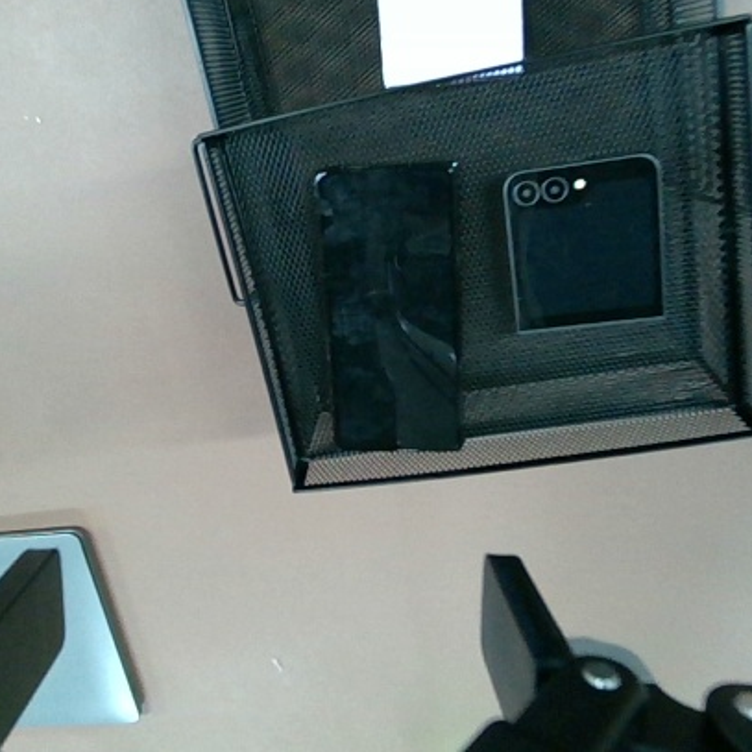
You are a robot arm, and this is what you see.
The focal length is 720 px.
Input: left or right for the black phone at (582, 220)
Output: right
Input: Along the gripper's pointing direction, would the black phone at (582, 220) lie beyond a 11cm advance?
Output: yep
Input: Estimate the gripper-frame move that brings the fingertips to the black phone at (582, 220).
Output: 13.5cm right; 8.2cm up; 18.7cm forward
